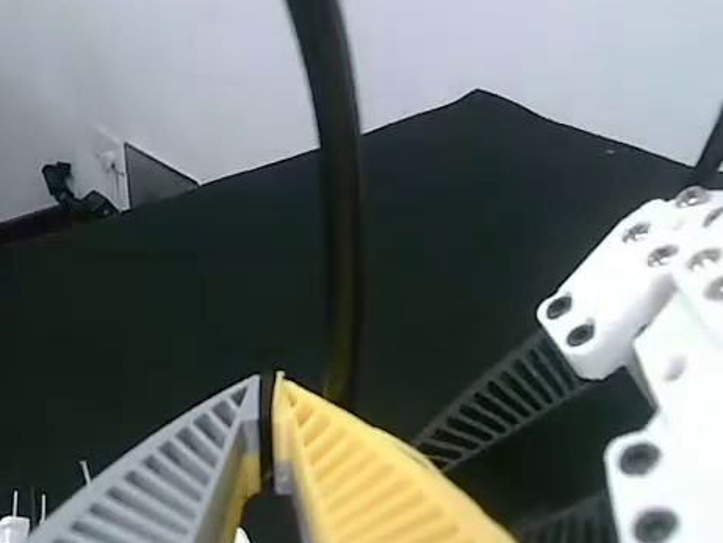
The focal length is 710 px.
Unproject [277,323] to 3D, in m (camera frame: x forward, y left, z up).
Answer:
(0.425, 0.050, -0.031)

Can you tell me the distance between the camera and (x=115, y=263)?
46.3cm

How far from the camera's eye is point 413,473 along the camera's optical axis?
98 mm

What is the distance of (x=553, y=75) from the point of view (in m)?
0.772

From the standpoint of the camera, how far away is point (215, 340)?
40.7 cm

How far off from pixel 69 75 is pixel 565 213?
1.306 meters

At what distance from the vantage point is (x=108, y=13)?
1.299 meters

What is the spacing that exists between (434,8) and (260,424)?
80.2 cm

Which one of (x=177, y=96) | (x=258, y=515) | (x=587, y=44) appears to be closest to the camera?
(x=258, y=515)

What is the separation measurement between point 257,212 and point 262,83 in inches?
25.01

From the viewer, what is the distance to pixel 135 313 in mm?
423

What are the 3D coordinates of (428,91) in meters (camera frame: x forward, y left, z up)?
(0.893, -0.082, 0.224)

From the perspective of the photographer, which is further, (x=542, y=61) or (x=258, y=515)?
(x=542, y=61)

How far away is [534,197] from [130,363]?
0.337 metres

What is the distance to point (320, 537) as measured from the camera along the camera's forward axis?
9.1 centimetres

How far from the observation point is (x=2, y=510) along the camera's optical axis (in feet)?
1.006

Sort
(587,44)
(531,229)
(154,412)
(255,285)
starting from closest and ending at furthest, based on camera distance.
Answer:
(154,412), (255,285), (531,229), (587,44)

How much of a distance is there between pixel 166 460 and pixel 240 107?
112.4 centimetres

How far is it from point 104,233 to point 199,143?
83.8 centimetres

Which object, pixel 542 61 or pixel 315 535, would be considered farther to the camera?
pixel 542 61

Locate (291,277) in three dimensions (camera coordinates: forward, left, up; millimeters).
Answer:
(462, 45, -4)

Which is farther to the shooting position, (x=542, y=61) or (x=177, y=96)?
(x=177, y=96)

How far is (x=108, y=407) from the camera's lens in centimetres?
36.0
